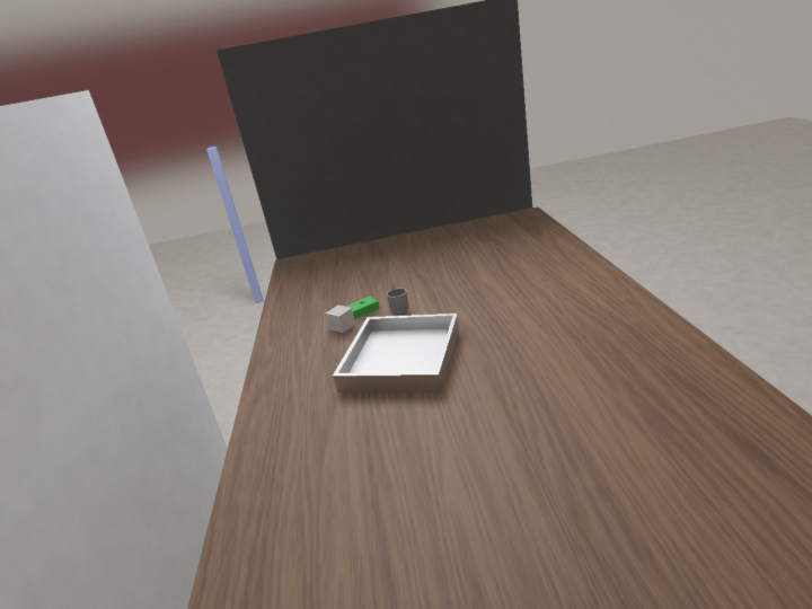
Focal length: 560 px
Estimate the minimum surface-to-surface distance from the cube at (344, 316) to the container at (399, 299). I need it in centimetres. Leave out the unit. 7.2
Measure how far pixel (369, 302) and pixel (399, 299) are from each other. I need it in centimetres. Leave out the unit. 7.2
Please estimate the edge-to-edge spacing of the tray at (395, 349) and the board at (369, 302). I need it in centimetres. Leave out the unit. 7.0
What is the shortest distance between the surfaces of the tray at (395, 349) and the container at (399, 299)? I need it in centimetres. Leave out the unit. 6.6
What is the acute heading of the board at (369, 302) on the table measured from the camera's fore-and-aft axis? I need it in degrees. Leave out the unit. 62
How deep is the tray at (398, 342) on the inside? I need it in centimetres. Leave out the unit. 2.5
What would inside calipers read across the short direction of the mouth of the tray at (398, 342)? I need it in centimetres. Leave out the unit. 15.2
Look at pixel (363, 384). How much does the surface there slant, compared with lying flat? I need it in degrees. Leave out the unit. 90
